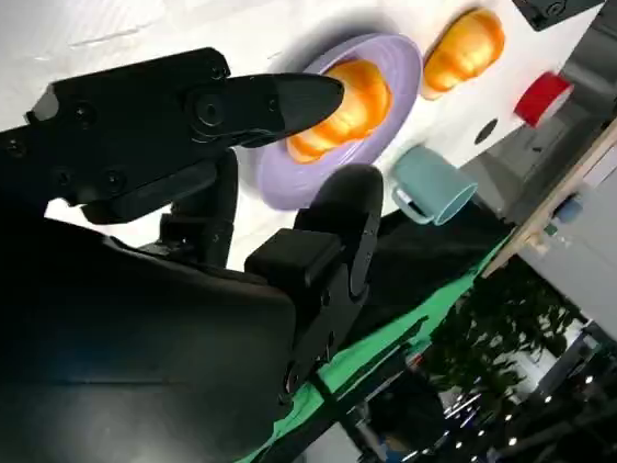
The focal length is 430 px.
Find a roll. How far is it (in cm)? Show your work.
Pixel: (464, 49)
Endpoints: (439, 35), (479, 75)
Apparent size = √((479 − 439)² + (75 − 35)²) = 57 px
Real size ≈ 6.1 cm
Distance = focal length × real size ÷ apparent size = 430 × 6.1 ÷ 57 = 46.0 cm
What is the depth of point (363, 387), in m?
1.350
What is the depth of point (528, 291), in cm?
350.9
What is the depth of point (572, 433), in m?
4.039
